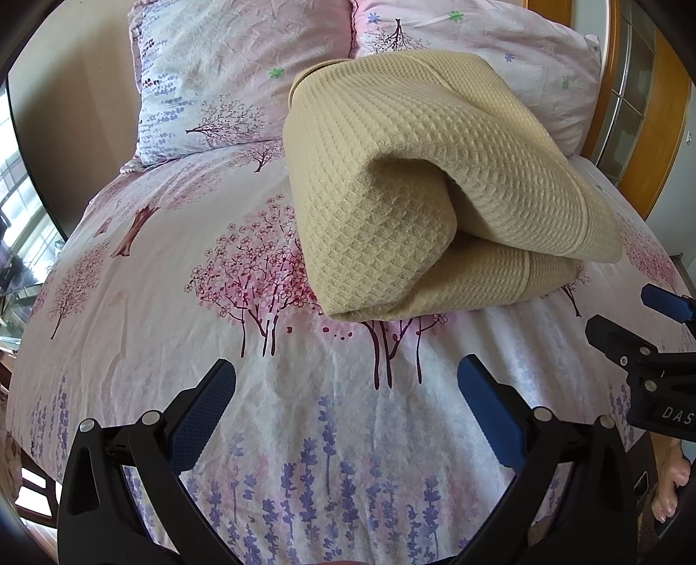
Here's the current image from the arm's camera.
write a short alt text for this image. a gripper's view of a folded beige waffle-textured cloth on a floral bed.
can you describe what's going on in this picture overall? it's a wide-angle view of a bed with white sheets printed with pink trees and purple flowers, with matching pillows at the back. a folded piece of textured cloth sits in the middle, and black gripper jaws with blue pads reach in from the bottom. another gripper and part of someone's hand show at the right edge.
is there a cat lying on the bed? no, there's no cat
Which one is closer to the lens, the beige waffle-weave garment @ (417, 186) or the spot at (266, 204), in this image? The beige waffle-weave garment @ (417, 186)
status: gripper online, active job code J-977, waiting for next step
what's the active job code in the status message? the active job code is J-977.
